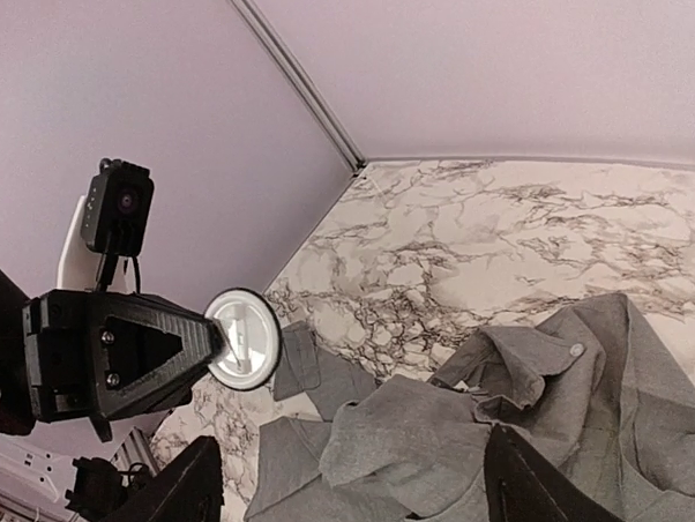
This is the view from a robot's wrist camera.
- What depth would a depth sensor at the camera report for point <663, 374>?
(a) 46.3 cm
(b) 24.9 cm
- b
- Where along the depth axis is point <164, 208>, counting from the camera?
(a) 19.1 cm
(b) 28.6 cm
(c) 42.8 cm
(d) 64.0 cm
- d
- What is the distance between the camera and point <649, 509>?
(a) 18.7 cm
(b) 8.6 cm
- a
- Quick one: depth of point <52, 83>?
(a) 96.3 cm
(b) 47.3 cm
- b
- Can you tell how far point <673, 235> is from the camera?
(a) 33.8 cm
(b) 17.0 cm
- a
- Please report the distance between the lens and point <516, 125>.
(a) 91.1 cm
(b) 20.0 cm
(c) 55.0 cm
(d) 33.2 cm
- c
